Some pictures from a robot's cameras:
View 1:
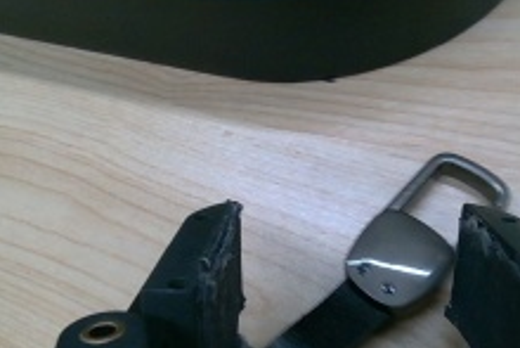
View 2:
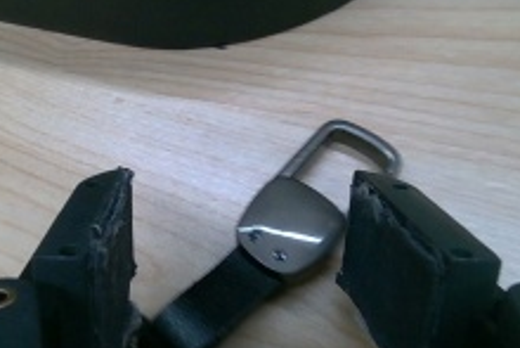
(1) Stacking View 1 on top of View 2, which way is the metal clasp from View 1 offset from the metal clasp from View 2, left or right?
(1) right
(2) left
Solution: (1)
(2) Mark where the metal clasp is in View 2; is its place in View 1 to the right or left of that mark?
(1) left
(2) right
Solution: (2)
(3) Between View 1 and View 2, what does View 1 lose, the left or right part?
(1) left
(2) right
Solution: (2)
